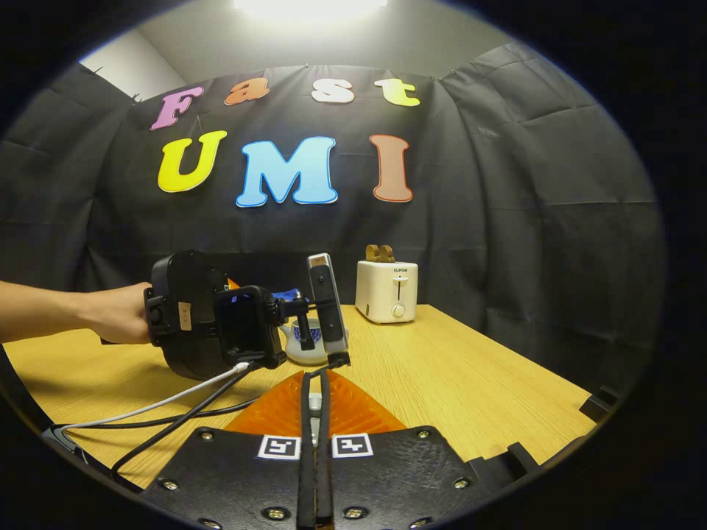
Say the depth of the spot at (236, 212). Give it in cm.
roughly 70.8 cm
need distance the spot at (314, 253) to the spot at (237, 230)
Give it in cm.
roughly 27.7 cm
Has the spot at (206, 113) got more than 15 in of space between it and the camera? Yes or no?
yes
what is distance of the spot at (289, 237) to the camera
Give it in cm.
roughly 74.0 cm
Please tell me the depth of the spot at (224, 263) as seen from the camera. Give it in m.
roughly 0.712 m
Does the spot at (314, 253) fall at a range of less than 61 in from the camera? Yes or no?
yes
